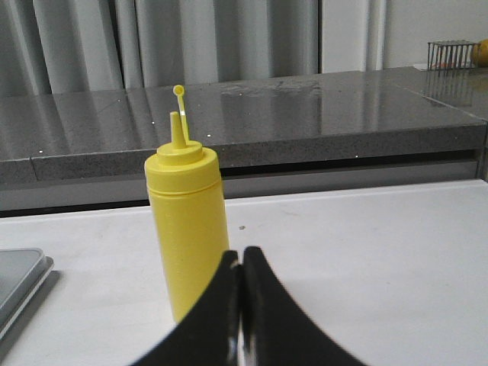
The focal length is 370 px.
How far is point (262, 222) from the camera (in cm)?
52.7
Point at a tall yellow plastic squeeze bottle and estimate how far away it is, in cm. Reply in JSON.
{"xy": [184, 179], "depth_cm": 29.3}
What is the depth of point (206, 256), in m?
0.320
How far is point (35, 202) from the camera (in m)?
0.622
